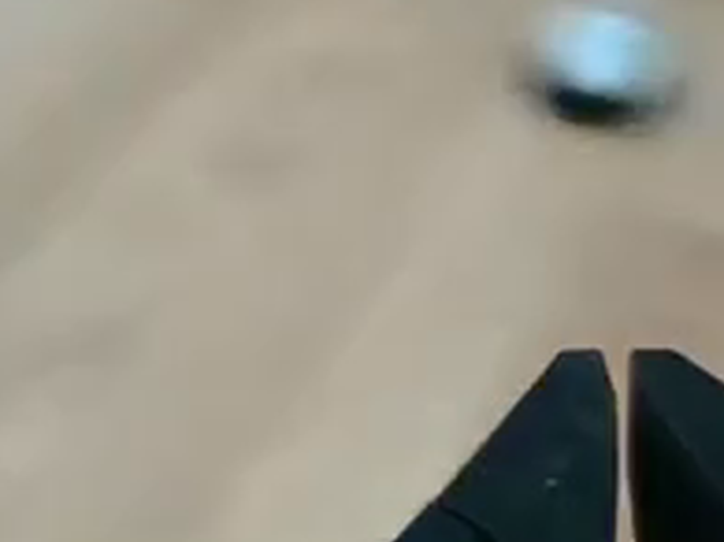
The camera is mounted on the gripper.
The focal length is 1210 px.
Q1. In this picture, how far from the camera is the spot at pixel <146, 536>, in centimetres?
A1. 28.3

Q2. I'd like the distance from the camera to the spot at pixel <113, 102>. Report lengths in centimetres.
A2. 39.5

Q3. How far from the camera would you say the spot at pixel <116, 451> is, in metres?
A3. 0.300

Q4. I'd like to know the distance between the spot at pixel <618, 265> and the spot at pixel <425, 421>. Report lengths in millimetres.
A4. 77

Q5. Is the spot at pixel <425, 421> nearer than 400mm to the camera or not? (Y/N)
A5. Y

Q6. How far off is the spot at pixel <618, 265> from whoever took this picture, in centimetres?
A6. 33.7

